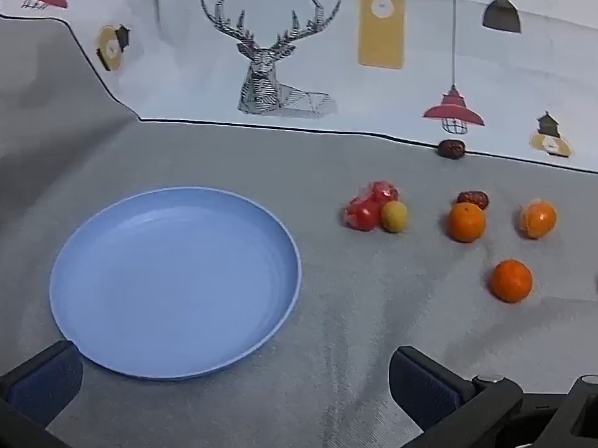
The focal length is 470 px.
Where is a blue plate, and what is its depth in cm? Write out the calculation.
Pixel: (176, 282)
Edges: (51, 307), (299, 258)
Apparent span = √((299 - 51)² + (307 - 258)²) = 253 px
True span ≈ 19.7 cm
Depth = focal length · true span / apparent span = 470 · 19.7 / 253 = 36.6 cm
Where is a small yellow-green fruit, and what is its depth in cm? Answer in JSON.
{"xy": [393, 214], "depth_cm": 41.0}
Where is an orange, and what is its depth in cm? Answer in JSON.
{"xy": [509, 280], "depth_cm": 33.8}
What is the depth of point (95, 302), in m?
0.36
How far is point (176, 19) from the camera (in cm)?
61.6
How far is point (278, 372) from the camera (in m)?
0.32
